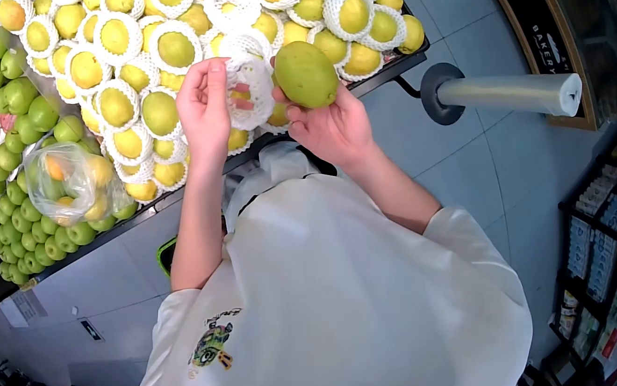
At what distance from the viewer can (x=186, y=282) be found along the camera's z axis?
0.400 metres

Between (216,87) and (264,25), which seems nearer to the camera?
(216,87)

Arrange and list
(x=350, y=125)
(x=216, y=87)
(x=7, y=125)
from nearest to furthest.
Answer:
(x=216, y=87)
(x=350, y=125)
(x=7, y=125)

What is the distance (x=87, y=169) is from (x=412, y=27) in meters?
0.676

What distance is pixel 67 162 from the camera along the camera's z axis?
0.434m

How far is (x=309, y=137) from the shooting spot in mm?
337

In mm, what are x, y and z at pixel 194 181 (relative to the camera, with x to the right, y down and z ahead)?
(-141, -13, 336)

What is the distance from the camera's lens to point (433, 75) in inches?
18.63

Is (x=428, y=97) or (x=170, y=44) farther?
(x=428, y=97)

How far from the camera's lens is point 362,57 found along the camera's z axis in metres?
0.477

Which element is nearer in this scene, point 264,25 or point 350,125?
point 350,125

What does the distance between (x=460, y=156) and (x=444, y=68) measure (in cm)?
119.9

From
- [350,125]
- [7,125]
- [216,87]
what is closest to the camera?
[216,87]

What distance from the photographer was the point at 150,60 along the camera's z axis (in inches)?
14.89

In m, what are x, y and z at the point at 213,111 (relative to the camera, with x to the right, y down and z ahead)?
(-0.104, -0.091, 0.298)

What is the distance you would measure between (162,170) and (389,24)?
20.38 inches

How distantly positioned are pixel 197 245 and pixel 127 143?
230 mm

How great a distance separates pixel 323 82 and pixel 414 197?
24.5 centimetres

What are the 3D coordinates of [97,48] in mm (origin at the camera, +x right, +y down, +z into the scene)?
(-336, -236, 331)

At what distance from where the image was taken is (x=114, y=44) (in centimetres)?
33.5

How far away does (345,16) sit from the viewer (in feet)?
1.263

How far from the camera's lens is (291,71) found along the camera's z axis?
257 millimetres

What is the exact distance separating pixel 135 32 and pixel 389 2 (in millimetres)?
450
